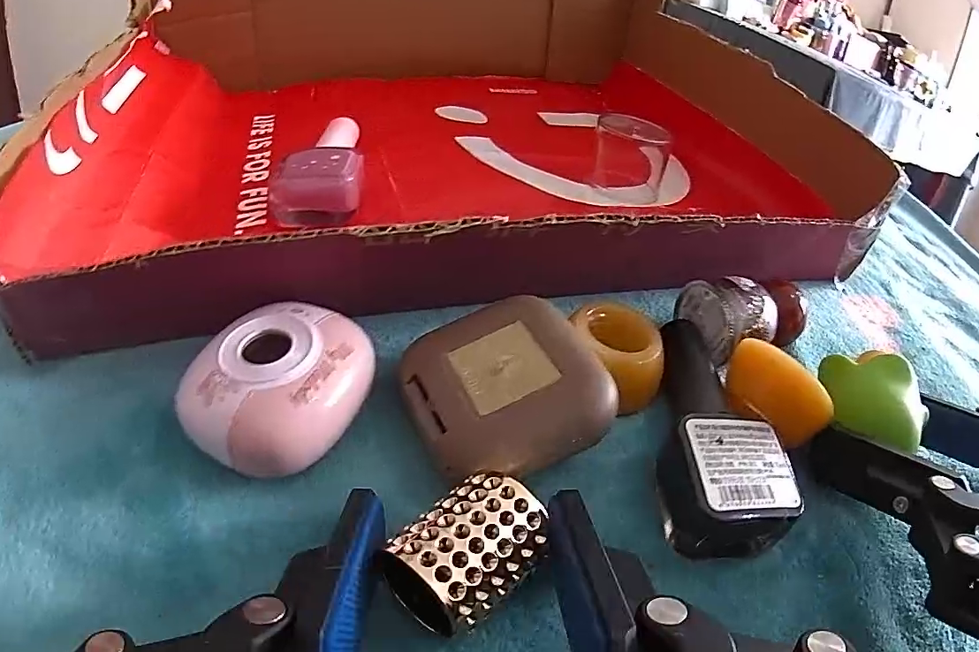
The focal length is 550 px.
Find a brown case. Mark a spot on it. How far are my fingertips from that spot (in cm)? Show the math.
Where the fingertips would meet: pixel (460, 510), depth ≈ 13.1 cm
Brown case: pixel (508, 388), depth ≈ 13.3 cm
Ahead = object depth - fingertip depth = 13.3 - 13.1 = 0.2 cm
Right of the fingertips ≈ 1.2 cm
Down from the fingertips ≈ -3.0 cm
Total distance = sqrt(ahead^2 + right^2 + down^2) = sqrt(0.2^2 + 1.2^2 + (-3.0)^2) = 3.2 cm
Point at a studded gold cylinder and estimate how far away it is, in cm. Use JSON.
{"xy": [478, 543], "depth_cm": 10.1}
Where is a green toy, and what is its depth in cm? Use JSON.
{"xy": [876, 396], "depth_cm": 13.3}
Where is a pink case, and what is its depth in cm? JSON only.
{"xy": [277, 388], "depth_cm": 12.1}
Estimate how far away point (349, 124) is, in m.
0.24
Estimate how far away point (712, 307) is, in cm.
16.7
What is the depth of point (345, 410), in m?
0.13
